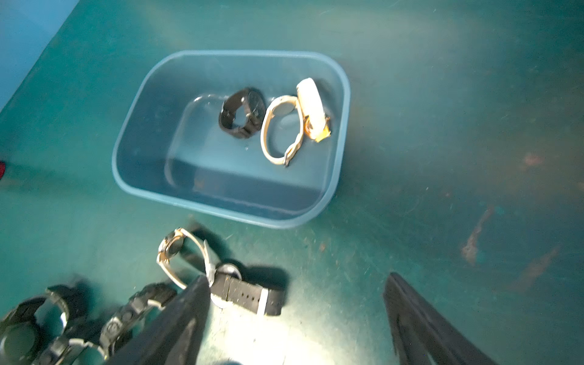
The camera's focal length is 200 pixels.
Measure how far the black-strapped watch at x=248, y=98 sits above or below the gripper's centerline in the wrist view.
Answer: Should be 0.057 m up.
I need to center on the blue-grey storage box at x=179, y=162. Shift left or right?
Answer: Left, judging by the image.
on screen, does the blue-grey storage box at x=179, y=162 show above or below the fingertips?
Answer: In the picture, the blue-grey storage box at x=179, y=162 is above the fingertips.
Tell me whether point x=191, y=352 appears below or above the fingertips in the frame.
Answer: Point x=191, y=352 appears below the fingertips in the frame.
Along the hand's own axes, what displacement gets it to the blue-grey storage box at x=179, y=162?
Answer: The gripper should go 0.153 m to the left, 0.021 m down and 0.193 m forward.
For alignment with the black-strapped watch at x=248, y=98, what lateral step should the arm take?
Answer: About 0.052 m to the left, I think.
